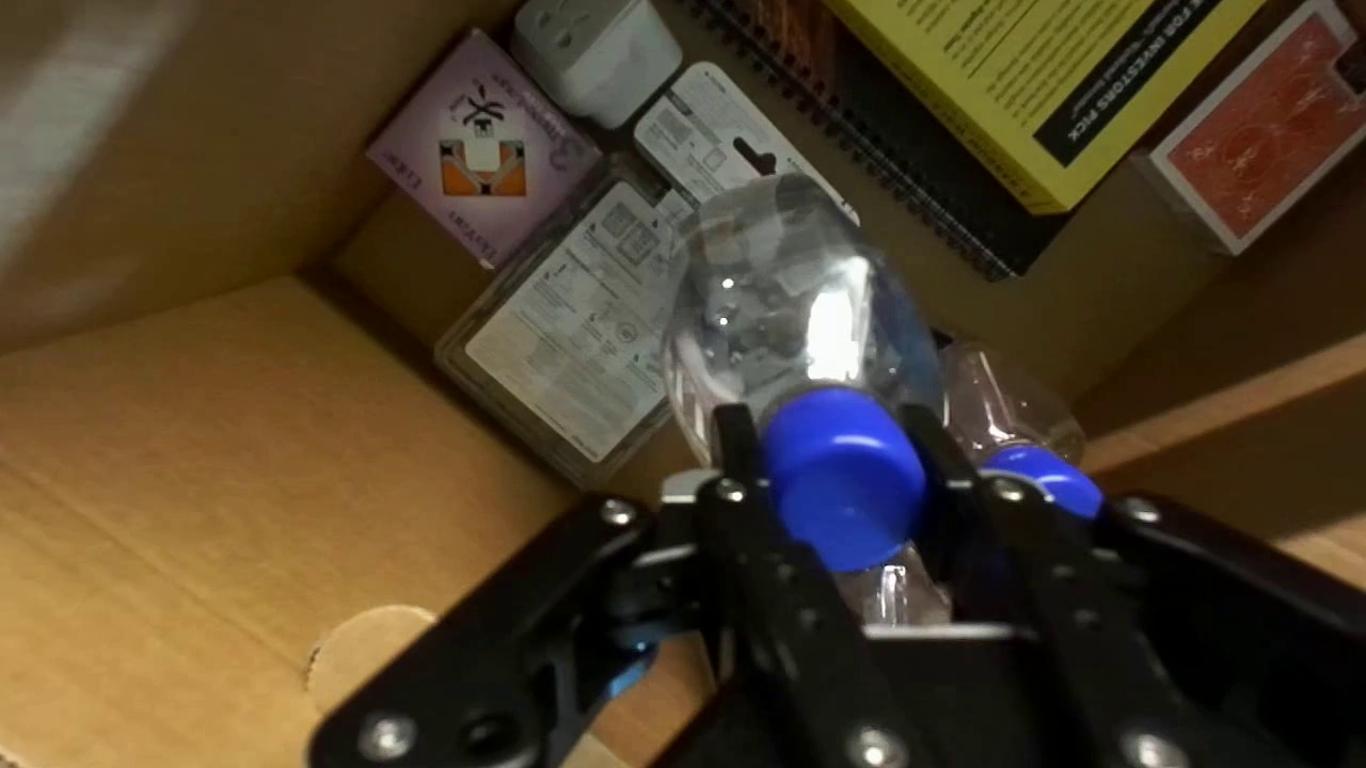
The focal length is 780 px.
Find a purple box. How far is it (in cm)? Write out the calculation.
Pixel: (481, 150)
Opposite edges: (429, 210), (540, 92)
Size in the image = sqrt((540 - 429)**2 + (210 - 92)**2) = 162 px
Real size ~ 6.0 cm
Depth = focal length * real size / size in the image = 780 * 6.0 / 162 = 28.9 cm
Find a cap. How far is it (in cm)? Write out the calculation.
Pixel: (846, 473)
Opposite edges: (795, 398), (890, 556)
Size in the image = sqrt((890 - 795)**2 + (556 - 398)**2) = 184 px
Real size ~ 3.5 cm
Depth = focal length * real size / size in the image = 780 * 3.5 / 184 = 14.8 cm
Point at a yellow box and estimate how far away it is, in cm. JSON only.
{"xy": [1046, 76], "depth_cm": 31.0}
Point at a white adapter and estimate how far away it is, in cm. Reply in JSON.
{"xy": [594, 46], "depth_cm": 28.6}
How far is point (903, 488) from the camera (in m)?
0.142
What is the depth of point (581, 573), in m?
0.105
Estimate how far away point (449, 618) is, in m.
0.096
